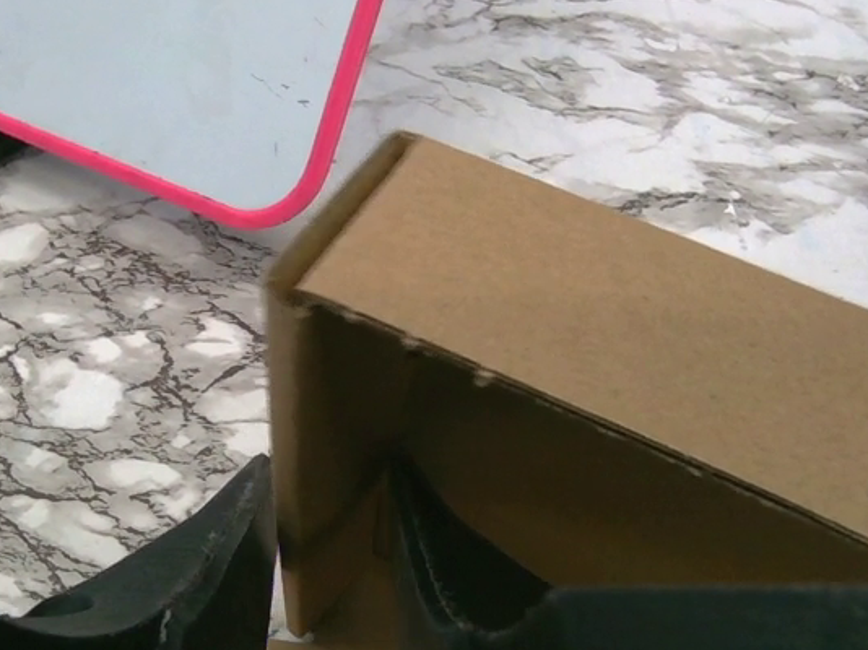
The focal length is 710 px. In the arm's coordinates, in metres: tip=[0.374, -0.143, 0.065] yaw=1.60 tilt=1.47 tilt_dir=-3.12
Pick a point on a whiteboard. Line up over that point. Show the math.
Whiteboard: pixel (174, 82)
Where the gripper would land: (331, 471)
Gap right in the image ≈ -0.050 m
Gap up in the image ≈ 0.127 m
Image right, in the arm's axes = (cos(yaw), sin(yaw)) = (cos(1.60), sin(1.60)) = (-0.029, 1.000)
Image up, in the arm's axes = (-sin(yaw), cos(yaw)) = (-1.000, -0.029)
Move = gap right * image right + gap up * image up = -0.050 * (-0.029, 1.000) + 0.127 * (-1.000, -0.029) = (-0.126, -0.054) m
New position = tip + move = (0.374, -0.143) + (-0.126, -0.054) = (0.248, -0.197) m
Length of the move = sqrt((-0.126)^2 + (-0.054)^2) = 0.137 m
Lined up to begin with (within 0.02 m)? 0.137 >= 0.02, so no
